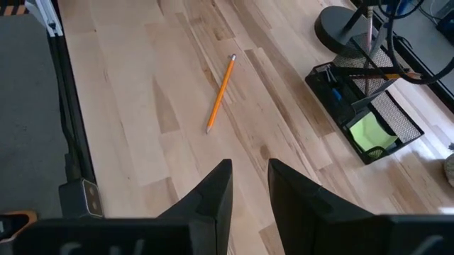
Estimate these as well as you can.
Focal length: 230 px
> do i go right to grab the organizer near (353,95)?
yes
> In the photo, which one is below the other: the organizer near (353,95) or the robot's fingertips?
the robot's fingertips
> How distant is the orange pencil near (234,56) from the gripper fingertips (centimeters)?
39.3 centimeters
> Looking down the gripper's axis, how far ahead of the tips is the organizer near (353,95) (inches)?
13.6 inches
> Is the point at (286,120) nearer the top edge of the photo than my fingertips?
yes
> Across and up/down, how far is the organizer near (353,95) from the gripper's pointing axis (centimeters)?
right by 22.5 centimeters, then down by 4.3 centimeters
